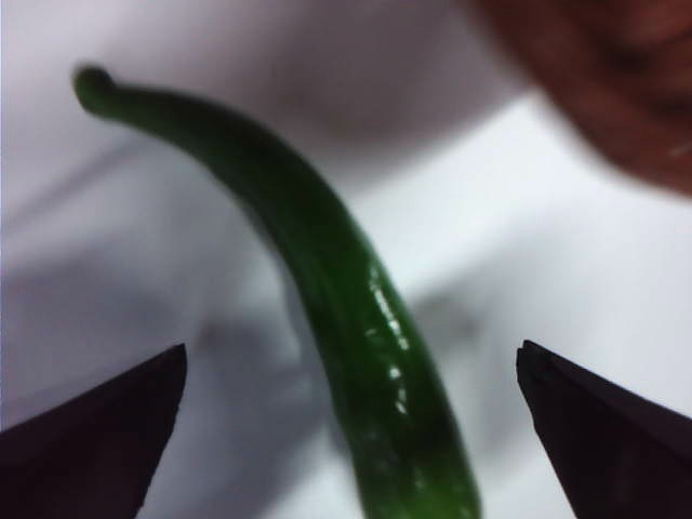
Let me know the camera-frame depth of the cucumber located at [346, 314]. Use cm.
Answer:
approximately 11.9 cm
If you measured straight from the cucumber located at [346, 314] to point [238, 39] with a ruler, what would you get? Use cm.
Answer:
approximately 9.4 cm
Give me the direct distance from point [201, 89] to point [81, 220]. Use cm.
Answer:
approximately 5.2 cm
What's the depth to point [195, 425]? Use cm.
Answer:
approximately 8.8 cm
